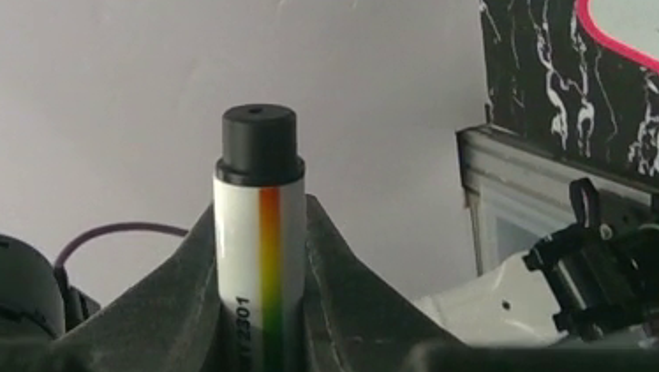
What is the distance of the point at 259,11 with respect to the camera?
791 mm

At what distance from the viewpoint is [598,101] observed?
0.69m

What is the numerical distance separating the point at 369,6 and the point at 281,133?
0.77m

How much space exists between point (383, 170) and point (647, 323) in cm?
34.3

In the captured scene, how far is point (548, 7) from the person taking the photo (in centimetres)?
72.2

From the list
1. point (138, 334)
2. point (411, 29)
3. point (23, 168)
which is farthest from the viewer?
point (411, 29)

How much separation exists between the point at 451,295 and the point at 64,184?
0.41m

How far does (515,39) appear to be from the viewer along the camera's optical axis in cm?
78.1

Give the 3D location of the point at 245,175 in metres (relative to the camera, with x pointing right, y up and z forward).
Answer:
(-0.010, 0.001, 0.090)

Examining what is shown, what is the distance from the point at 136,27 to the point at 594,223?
468mm

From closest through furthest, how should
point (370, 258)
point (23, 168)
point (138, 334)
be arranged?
point (138, 334) < point (23, 168) < point (370, 258)

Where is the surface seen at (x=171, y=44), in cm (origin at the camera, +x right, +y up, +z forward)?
(-16.2, 14.5, 76.6)

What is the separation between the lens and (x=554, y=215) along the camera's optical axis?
31.64 inches

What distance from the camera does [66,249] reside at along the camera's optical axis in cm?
78.4

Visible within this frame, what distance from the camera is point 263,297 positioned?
9.2cm

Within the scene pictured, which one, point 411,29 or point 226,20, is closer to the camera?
point 226,20

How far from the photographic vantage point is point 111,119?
76.4 centimetres

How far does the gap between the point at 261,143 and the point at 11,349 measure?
0.06m

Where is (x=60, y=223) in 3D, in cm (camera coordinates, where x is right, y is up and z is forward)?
(-27.6, -3.8, 77.4)

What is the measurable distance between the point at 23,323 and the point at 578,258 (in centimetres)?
45.6

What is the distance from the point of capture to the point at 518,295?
0.57 metres

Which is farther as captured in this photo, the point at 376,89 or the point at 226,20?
the point at 376,89
